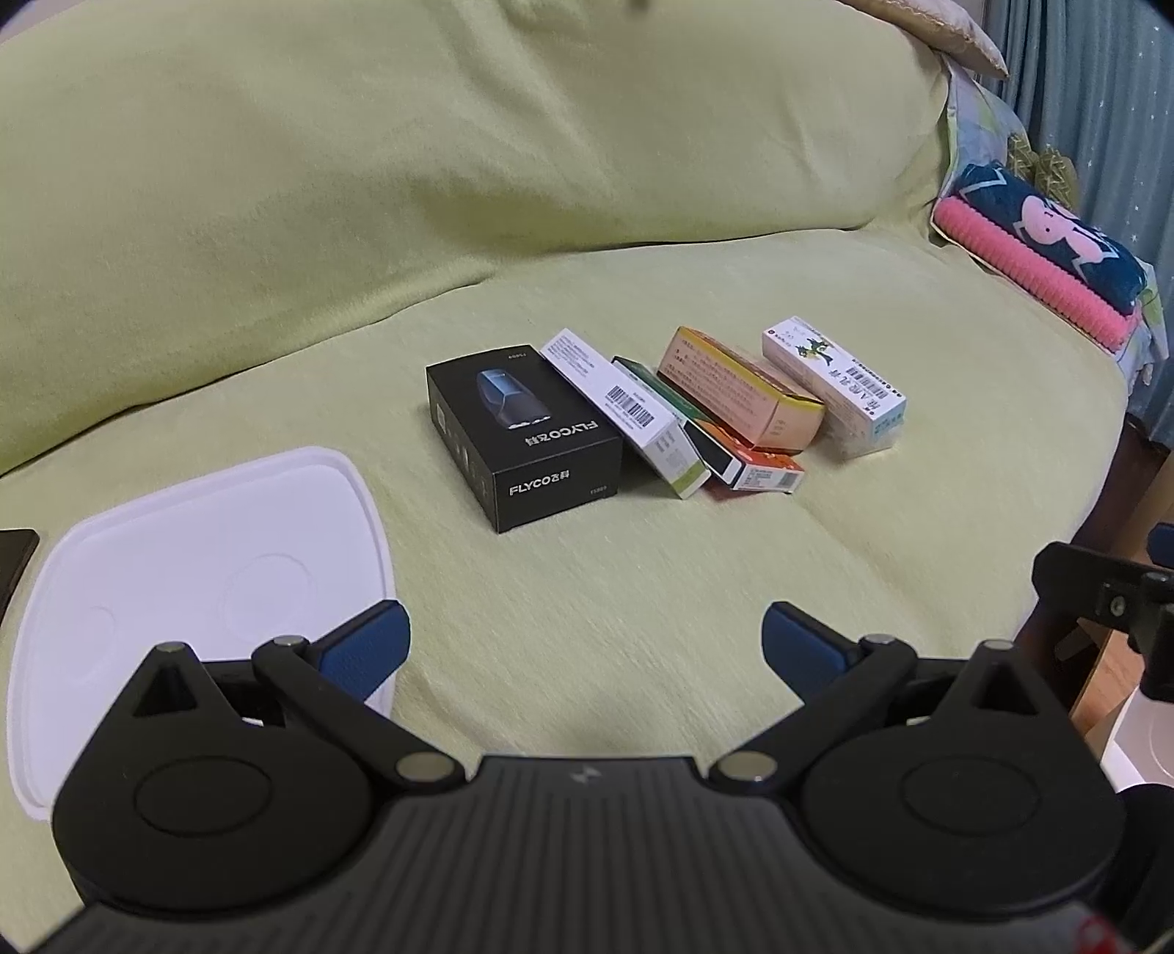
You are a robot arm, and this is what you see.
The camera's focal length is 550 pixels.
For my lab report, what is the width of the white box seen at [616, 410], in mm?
28 millimetres

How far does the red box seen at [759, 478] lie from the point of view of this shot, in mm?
336 millimetres

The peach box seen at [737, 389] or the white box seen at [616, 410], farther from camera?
the peach box

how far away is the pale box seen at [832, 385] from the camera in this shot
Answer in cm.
35.7 centimetres

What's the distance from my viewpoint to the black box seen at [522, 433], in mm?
297 millimetres

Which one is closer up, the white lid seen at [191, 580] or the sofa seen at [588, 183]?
the white lid

